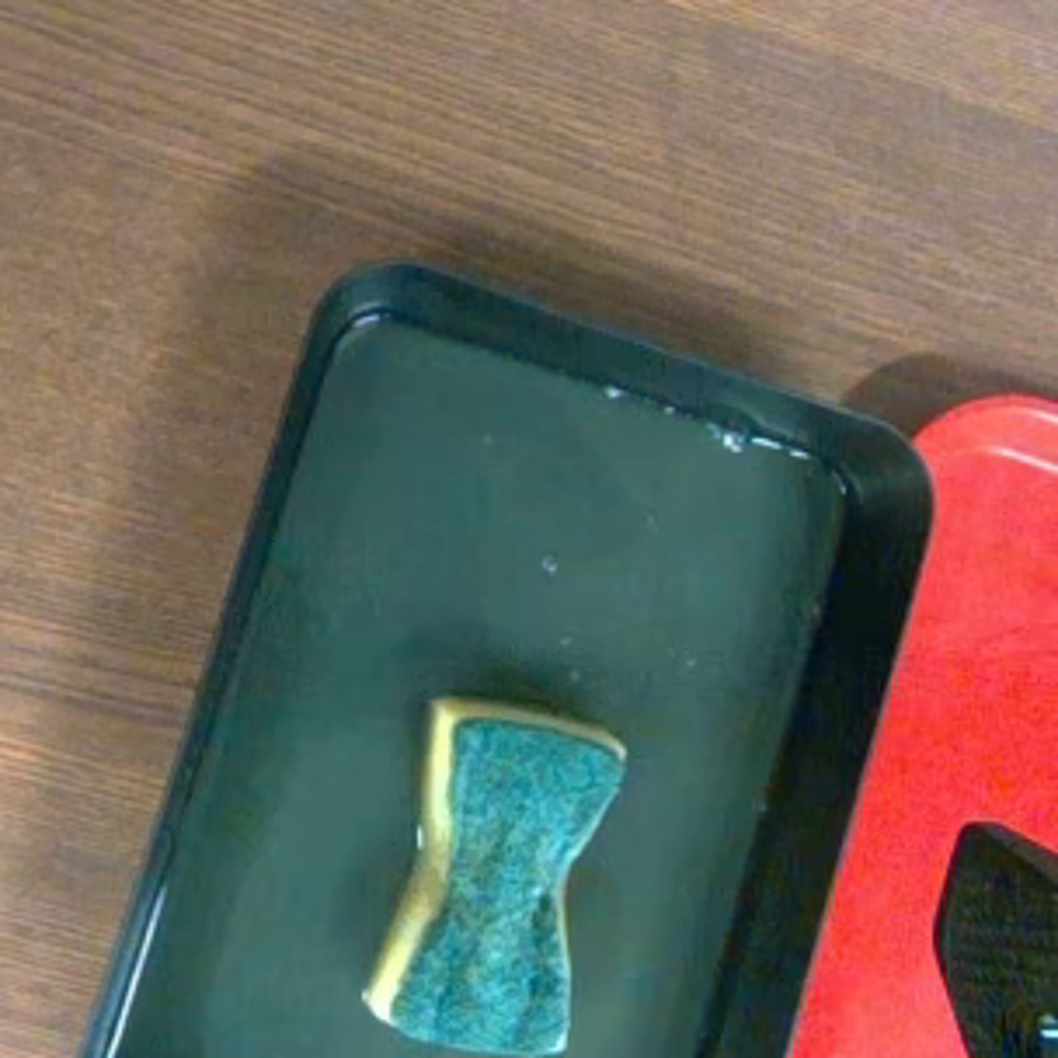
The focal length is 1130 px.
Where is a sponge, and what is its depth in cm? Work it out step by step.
Location: (516, 767)
Edge pixels: (459, 1049), (531, 712)
Size in the image = sqrt((531 - 459)^2 + (1049 - 712)^2) = 345 px
Real size ≈ 9.4 cm
Depth = focal length * real size / size in the image = 1130 * 9.4 / 345 = 30.8 cm
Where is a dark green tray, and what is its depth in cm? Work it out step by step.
Location: (579, 527)
Edge pixels: (208, 679), (828, 875)
Size in the image = sqrt((828 - 208)^2 + (875 - 679)^2) = 650 px
Real size ≈ 18.9 cm
Depth = focal length * real size / size in the image = 1130 * 18.9 / 650 = 32.9 cm
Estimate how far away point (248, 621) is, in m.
0.337
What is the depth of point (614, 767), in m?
0.323
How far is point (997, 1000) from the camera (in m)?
0.087
